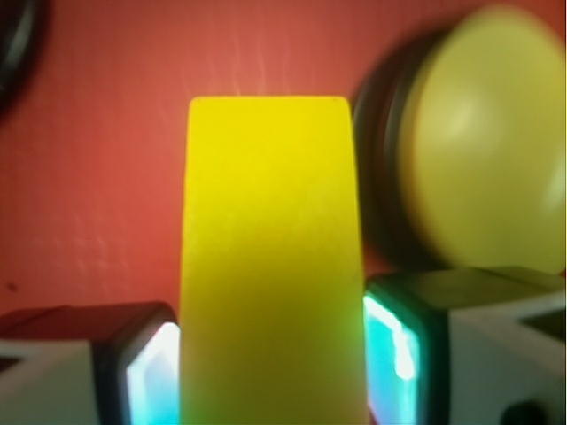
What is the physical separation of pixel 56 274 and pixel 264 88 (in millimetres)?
97

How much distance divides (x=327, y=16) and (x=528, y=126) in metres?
0.07

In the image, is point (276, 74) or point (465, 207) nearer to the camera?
point (465, 207)

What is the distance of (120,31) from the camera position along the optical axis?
0.305 ft

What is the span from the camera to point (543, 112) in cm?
6.5

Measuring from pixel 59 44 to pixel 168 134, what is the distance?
0.167 ft

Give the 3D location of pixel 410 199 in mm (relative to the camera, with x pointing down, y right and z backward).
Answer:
(-4, 34, -69)

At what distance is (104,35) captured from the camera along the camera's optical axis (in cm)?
9.3

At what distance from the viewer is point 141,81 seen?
95 mm

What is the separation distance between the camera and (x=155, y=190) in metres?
0.10

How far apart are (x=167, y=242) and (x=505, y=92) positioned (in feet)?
0.34

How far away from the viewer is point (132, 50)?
9.4 centimetres

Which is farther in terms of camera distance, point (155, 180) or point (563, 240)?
point (155, 180)

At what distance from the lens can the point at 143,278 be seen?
0.10 metres

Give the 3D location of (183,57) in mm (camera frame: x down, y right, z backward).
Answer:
(-53, -28, -94)

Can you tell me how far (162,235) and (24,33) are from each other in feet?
0.27

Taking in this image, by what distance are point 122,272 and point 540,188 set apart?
0.13 meters

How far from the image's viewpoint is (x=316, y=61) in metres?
0.10

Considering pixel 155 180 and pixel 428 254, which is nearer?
pixel 428 254

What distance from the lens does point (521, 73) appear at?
6.5 cm

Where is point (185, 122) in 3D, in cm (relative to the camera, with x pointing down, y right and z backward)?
(-3.1, -2.8, -9.6)
